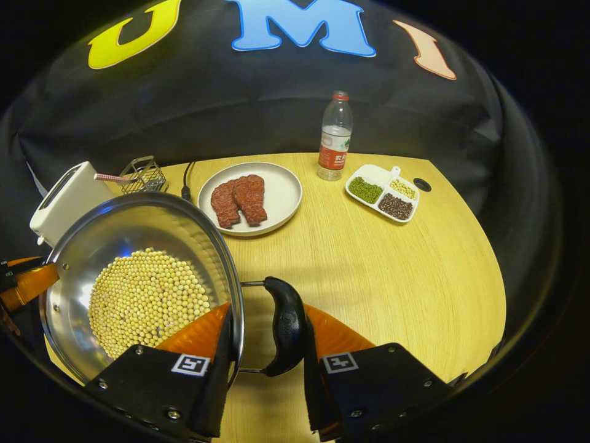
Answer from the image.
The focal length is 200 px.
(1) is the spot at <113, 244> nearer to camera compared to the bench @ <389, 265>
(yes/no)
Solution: Yes.
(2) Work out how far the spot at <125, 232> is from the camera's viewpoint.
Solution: 17.6 cm.
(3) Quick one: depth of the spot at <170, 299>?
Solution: 15.9 cm.
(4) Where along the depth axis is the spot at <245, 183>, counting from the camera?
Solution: 38.3 cm.
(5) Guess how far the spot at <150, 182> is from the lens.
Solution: 39.2 cm.
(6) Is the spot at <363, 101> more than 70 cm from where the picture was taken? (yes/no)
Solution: No.
